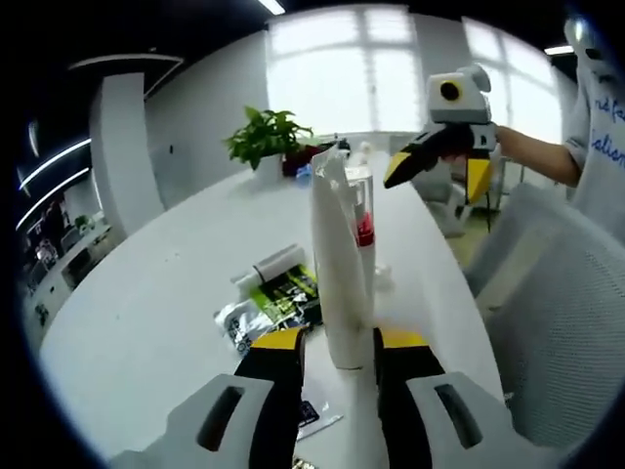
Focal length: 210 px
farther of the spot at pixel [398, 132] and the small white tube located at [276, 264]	The spot at pixel [398, 132].
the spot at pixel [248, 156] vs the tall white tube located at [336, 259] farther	The spot at pixel [248, 156].
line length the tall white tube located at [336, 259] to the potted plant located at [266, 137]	32 in.
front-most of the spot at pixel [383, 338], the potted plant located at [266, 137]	The spot at pixel [383, 338].
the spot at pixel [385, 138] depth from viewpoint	76 in.
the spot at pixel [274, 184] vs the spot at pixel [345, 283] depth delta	31 in.
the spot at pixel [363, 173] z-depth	5 in.
